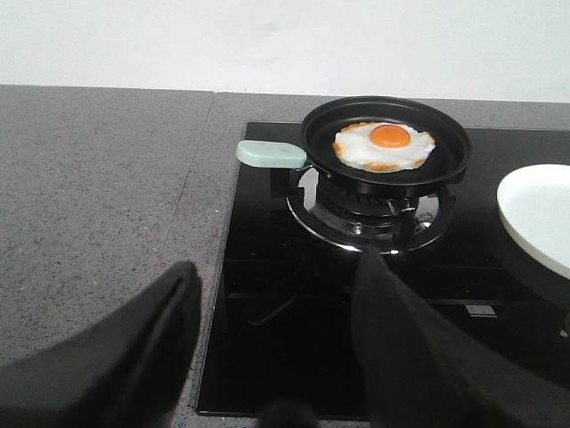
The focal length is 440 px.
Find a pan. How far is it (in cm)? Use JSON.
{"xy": [443, 167], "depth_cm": 41.7}
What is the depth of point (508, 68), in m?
0.670
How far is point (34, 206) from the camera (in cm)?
47.0
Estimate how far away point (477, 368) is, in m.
0.073
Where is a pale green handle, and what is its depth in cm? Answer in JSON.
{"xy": [256, 153], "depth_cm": 34.5}
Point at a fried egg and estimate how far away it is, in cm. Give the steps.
Position in the image: (369, 146)
Opposite edges: (334, 147), (434, 147)
Apparent span = 434 − 334 = 100 px
Actual span ≈ 10.0 cm
Depth = focal length × actual span / apparent span = 440 × 10.0 / 100 = 44.0 cm
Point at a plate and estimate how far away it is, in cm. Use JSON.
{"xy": [533, 195], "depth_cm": 48.6}
